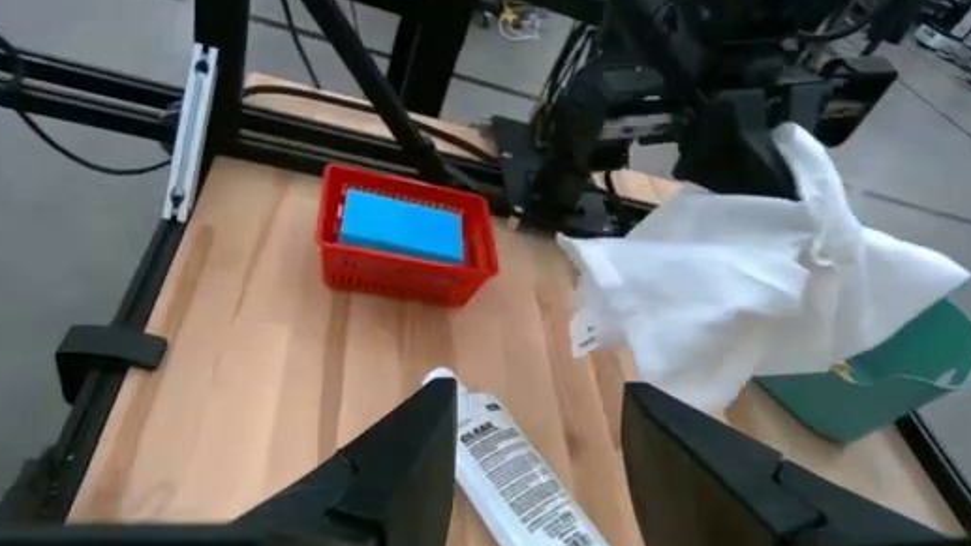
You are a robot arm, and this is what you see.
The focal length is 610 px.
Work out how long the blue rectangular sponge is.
The overall length of the blue rectangular sponge works out to 4.1 inches.
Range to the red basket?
The z-distance from the camera to the red basket is 20.2 inches.
